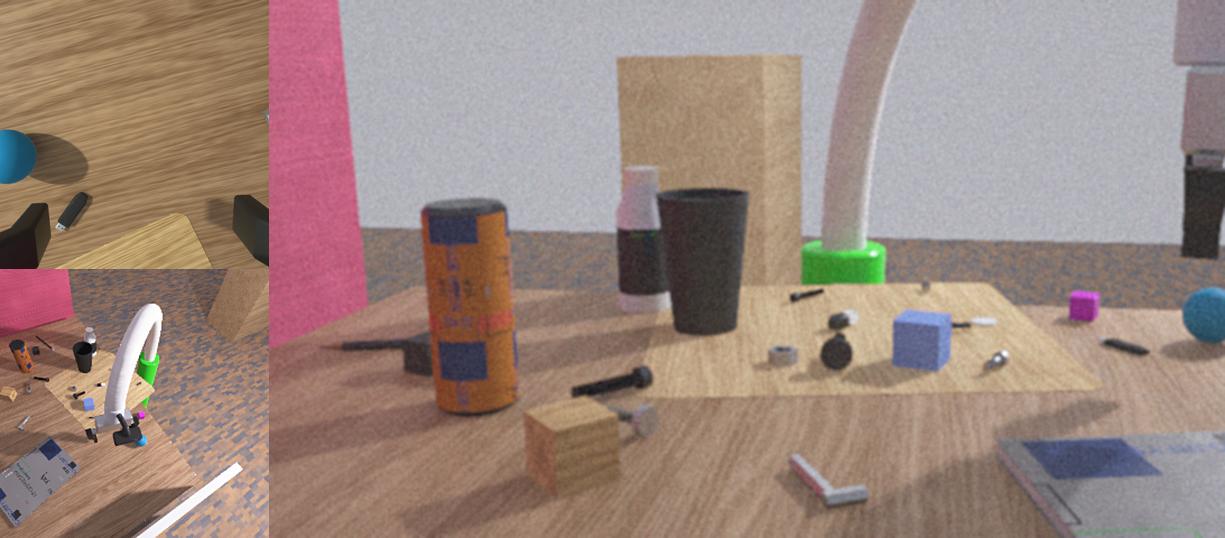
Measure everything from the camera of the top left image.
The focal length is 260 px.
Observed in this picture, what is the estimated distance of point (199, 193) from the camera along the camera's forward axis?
243 mm

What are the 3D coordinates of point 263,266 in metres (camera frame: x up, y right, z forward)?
(-0.131, 0.128, 0.265)

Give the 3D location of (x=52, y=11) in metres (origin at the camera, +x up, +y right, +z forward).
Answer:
(0.097, -0.064, 0.202)

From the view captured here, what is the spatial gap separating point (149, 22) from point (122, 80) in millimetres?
50

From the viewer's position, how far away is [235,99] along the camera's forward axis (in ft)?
0.744

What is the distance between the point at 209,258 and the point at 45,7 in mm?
270

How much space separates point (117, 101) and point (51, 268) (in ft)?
0.570

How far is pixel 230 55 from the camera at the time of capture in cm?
21.9

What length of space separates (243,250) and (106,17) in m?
0.249

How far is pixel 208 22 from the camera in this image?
21.2cm

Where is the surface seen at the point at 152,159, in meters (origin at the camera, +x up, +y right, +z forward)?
(-0.022, 0.016, 0.233)

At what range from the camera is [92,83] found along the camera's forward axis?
0.215m

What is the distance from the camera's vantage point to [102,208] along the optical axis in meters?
0.240

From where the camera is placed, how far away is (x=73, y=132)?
0.223 meters

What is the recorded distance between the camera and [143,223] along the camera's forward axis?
246 mm

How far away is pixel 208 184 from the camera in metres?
0.242
